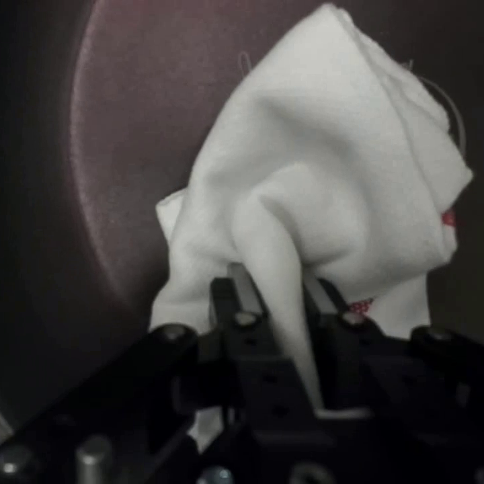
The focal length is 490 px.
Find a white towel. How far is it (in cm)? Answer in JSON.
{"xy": [329, 175], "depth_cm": 15.3}
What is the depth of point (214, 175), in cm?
15.7
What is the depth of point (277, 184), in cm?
15.5
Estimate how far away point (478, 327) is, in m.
0.192
